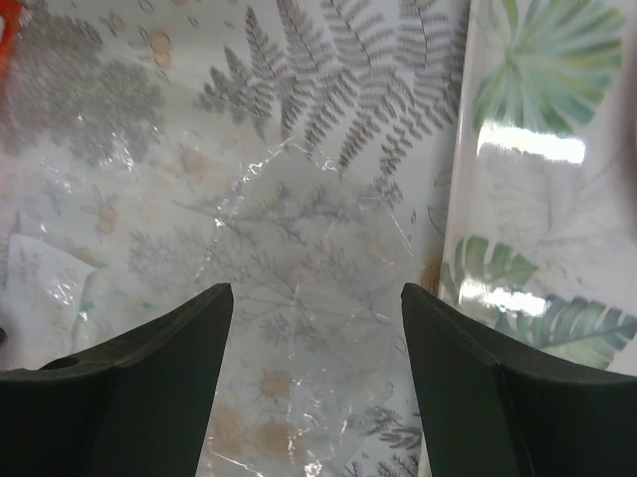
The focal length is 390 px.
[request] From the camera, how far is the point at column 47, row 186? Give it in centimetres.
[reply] 22.2 centimetres
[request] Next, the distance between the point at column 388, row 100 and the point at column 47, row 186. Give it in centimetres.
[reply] 19.6 centimetres
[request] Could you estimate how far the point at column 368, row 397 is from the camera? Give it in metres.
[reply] 0.220 metres
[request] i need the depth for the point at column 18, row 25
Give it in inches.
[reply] 8.0 inches
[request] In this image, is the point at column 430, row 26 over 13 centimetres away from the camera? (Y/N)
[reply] Y
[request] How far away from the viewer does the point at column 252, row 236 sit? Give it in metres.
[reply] 0.209 metres
